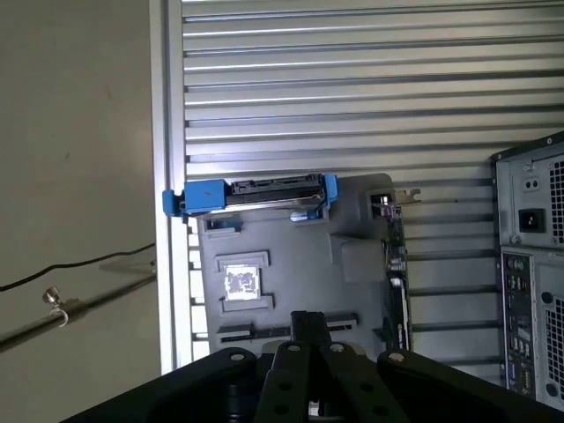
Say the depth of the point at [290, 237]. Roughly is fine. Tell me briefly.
Roughly 379mm.
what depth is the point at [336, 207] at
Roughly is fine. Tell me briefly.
379mm or so.
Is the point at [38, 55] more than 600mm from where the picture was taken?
Yes
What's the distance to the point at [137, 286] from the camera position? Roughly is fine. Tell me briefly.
Maybe 692mm.
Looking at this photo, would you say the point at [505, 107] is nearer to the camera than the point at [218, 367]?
No
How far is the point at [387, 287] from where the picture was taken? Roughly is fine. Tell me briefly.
318mm, roughly.
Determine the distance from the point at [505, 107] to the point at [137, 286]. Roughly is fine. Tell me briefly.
They're about 674mm apart.
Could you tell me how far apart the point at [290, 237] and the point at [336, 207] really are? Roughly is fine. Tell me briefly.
59mm or so.
